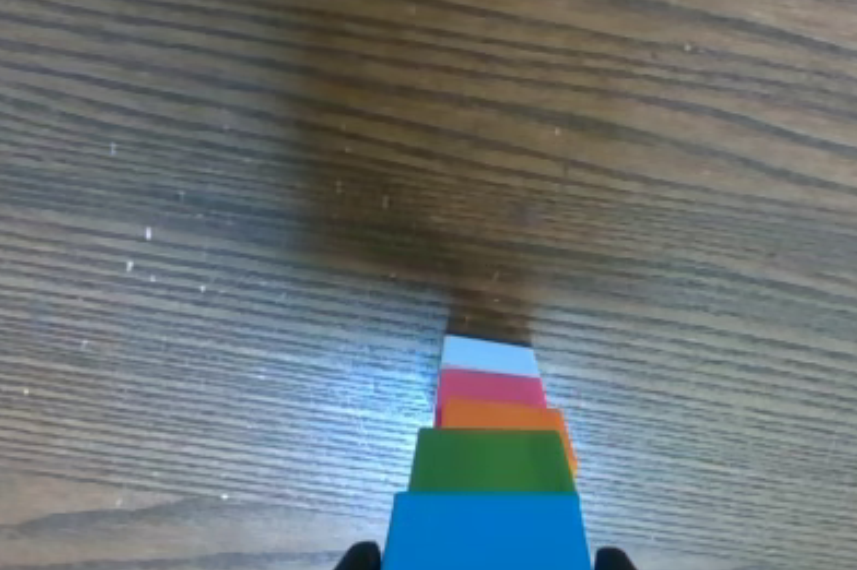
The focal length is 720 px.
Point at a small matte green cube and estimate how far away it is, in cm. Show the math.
Pixel: (468, 459)
Opposite edges: (414, 459), (567, 461)
Size in the image = √((567 - 414)² + (461 - 459)²) = 153 px
True size ≈ 2.5 cm
Depth = focal length × true size / size in the image = 720 × 2.5 / 153 = 11.8 cm
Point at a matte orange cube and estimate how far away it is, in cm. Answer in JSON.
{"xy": [468, 407], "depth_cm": 14.4}
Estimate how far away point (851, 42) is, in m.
0.183
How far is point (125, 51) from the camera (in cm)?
18.2
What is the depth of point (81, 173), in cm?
19.1
